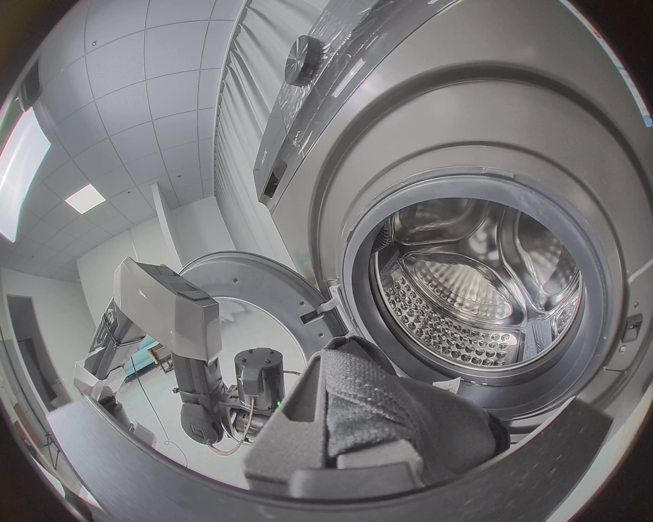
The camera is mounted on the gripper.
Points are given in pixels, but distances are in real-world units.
Calculate the distance from point [240, 215] to point [197, 238]. 1.892 m.
Is point [321, 123] less than 0.09 m away from where the picture was taken? Yes or no? No.
Estimate the camera's range to point [168, 240]. 2.681 m.
Tell me the distance between the camera and point [466, 172]. 0.096 m.
At what distance from the camera does point [240, 215] appear? 2.438 m.
